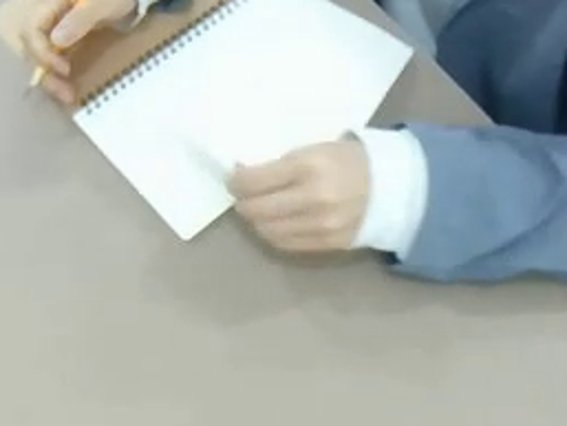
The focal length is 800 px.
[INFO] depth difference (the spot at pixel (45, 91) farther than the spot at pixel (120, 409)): 0.102 m
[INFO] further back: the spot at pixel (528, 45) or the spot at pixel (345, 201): The spot at pixel (528, 45)
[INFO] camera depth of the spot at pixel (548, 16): 0.564 m
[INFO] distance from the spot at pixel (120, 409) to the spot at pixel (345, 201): 0.202 m
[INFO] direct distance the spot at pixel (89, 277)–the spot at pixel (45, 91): 0.166 m
